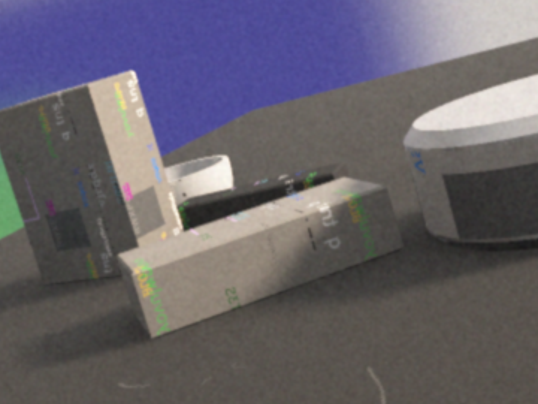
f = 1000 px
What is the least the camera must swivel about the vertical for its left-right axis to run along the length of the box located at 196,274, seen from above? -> 17°
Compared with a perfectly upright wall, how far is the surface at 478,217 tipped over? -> 0°
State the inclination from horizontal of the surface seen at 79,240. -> 90°
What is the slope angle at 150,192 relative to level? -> 90°
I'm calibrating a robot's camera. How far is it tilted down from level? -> 10°
